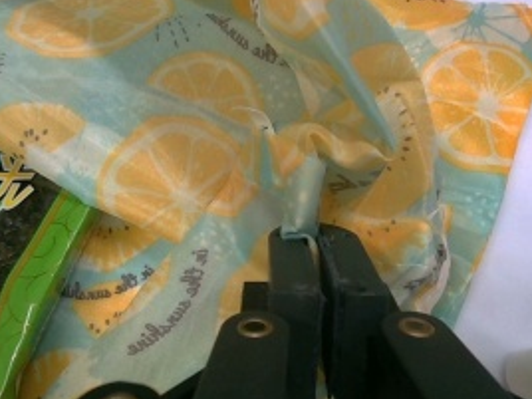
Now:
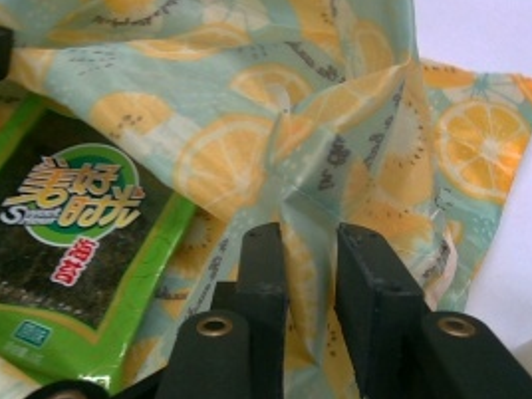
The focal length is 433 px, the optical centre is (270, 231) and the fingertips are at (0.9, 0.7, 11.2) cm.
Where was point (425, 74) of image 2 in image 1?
[406, 11]
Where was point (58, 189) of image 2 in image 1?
out of view
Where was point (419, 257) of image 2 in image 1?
[410, 266]
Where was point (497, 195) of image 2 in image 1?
[498, 163]
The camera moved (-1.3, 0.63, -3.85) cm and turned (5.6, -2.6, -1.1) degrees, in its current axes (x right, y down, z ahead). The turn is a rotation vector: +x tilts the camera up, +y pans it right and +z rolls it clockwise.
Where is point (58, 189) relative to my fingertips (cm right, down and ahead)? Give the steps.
Same point in image 1: out of view, so can't triangulate
Estimated depth: about 18.2 cm
Right of the camera = (x - centre x) * depth / focal length = (58 - 270) * 18.2 / 433 = -8.9 cm
Down from the camera = (y - centre y) * depth / focal length = (189 - 231) * 18.2 / 433 = -1.8 cm
Offset = (right, down, depth) - fingertips = (-8.9, -1.8, 18.2) - (0.9, 0.7, 11.2) = (-9.8, -2.5, 7.0) cm
Would the fingertips close on that exact spot? no
